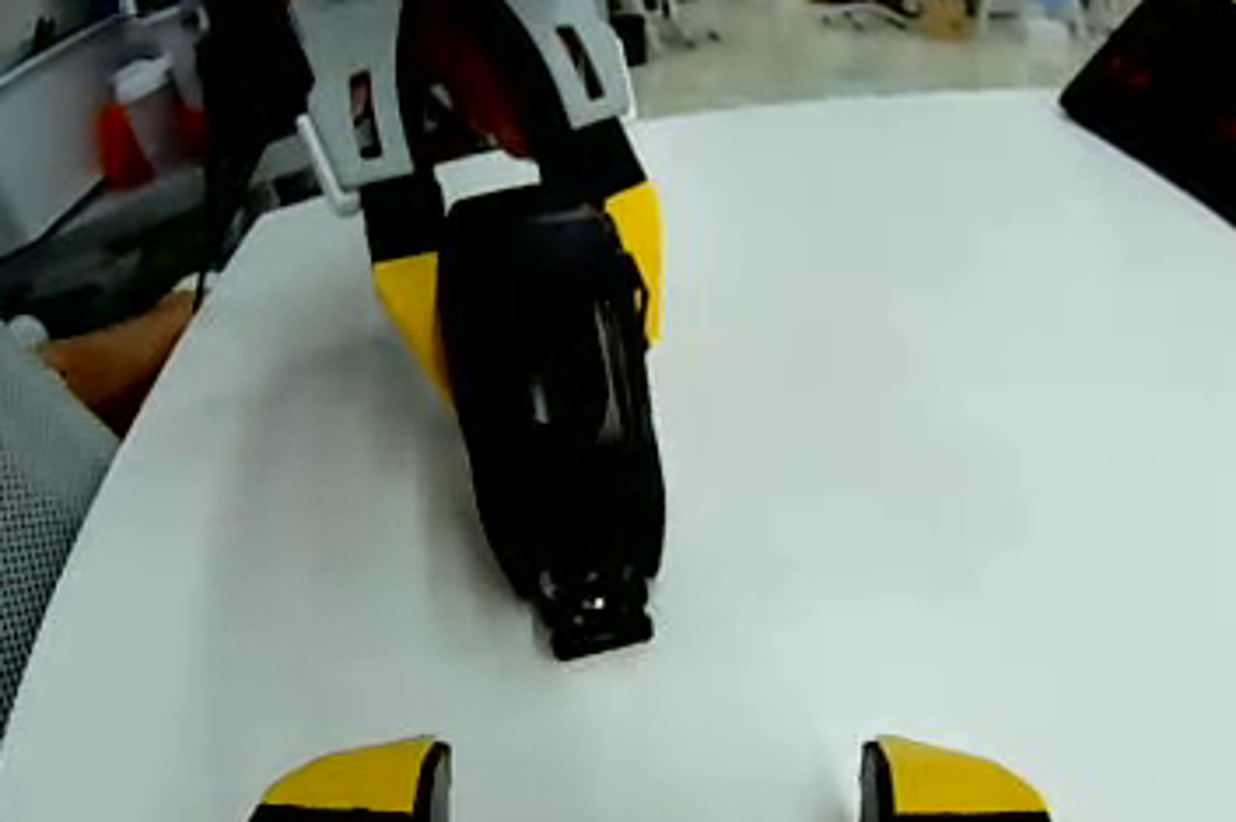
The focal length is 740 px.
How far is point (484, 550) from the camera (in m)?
0.198
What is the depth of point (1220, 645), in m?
0.135
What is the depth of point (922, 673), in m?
0.149
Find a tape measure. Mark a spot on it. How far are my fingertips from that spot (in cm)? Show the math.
Where the fingertips would meet: at (676, 715), depth ~ 12.5 cm
Tape measure: at (558, 407), depth ~ 16.1 cm
Ahead = object depth - fingertip depth = 16.1 - 12.5 = 3.6 cm
Right of the fingertips ~ -2.5 cm
Down from the fingertips ~ -5.5 cm
Straight-line distance = sqrt(ahead**2 + right**2 + down**2) = sqrt(3.6**2 + (-2.5)**2 + (-5.5)**2) = 7.0 cm
